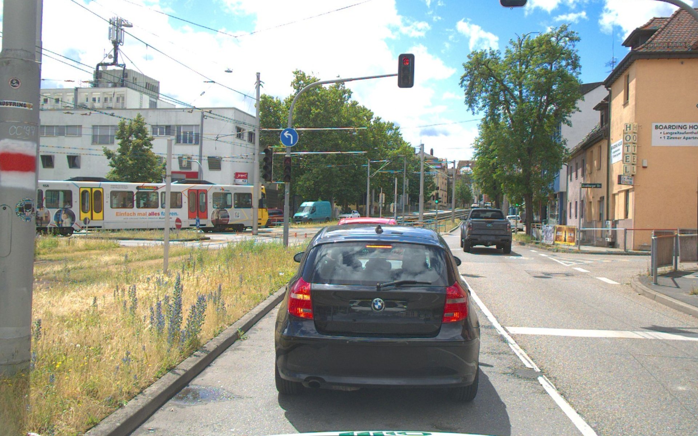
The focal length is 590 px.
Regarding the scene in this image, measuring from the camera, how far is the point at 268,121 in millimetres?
74299

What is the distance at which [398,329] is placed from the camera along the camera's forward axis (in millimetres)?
4280

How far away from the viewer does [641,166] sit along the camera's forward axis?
26.6 meters

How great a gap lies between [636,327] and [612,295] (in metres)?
3.61

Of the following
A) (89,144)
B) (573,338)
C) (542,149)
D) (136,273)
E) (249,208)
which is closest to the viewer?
(573,338)

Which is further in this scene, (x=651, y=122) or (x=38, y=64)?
(x=651, y=122)

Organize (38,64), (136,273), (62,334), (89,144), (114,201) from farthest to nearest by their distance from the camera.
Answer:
(89,144)
(114,201)
(136,273)
(62,334)
(38,64)

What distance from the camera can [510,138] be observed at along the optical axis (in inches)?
1464

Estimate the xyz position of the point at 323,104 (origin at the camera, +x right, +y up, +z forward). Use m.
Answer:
(-4.05, 13.63, 76.42)

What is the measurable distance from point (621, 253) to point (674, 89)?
25.1 feet

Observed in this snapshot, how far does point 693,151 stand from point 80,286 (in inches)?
1008

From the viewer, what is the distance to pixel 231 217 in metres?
44.5

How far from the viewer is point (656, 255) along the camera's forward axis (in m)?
14.7

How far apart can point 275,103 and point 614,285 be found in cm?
6758

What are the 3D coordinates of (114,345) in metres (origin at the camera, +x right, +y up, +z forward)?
(-2.40, -1.24, 5.86)

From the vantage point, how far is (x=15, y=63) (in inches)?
184

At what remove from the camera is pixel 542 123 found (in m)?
36.1

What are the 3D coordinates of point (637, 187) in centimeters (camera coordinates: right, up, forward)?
(1282, 116, 2665)

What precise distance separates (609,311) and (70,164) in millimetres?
74938

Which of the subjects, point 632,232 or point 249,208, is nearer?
point 632,232

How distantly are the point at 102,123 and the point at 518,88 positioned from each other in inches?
2132

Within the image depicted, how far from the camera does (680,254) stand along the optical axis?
53.1 feet
